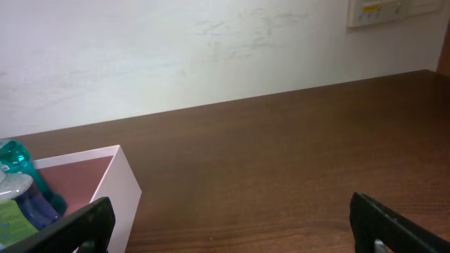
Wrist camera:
> Left or right of the gripper: the bottle at 16,164?
left
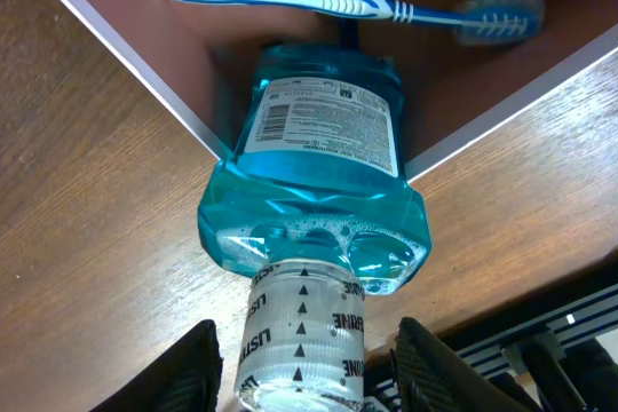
> Left or right of the gripper: the blue toothbrush?
right
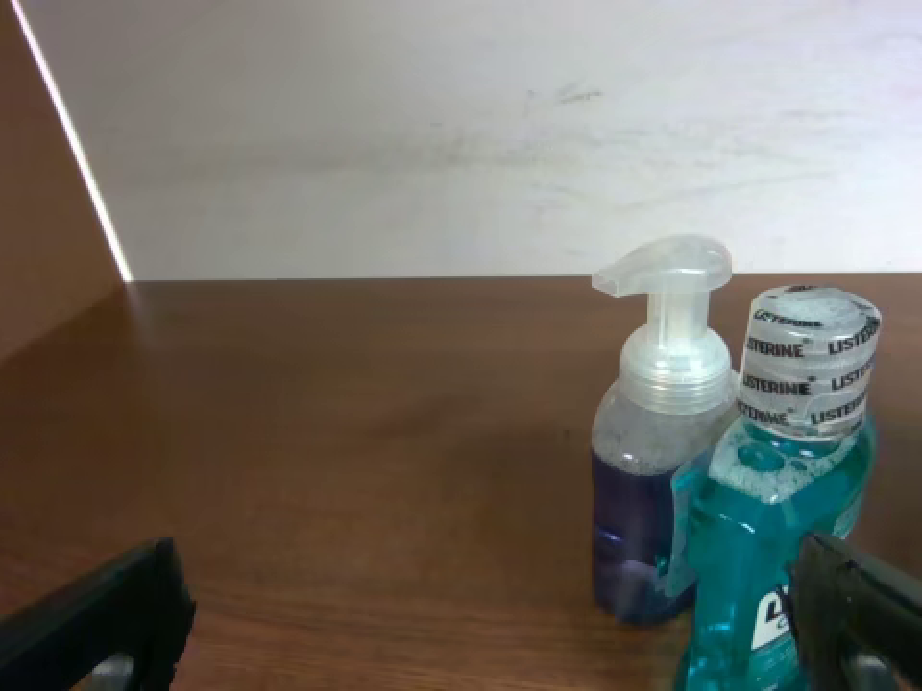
> Left or right of the gripper: the mouthwash bottle at 780,488?
right
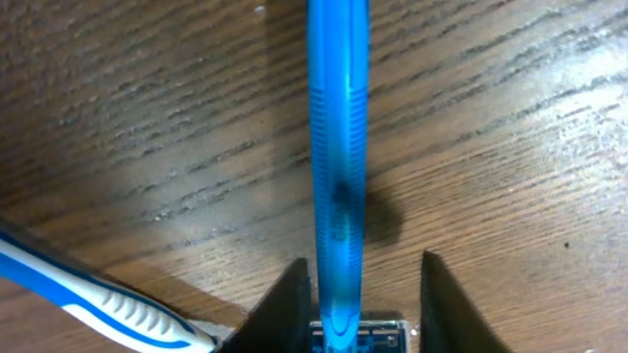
> Left or right of the gripper: the blue-and-white toothbrush at 129,317?
left
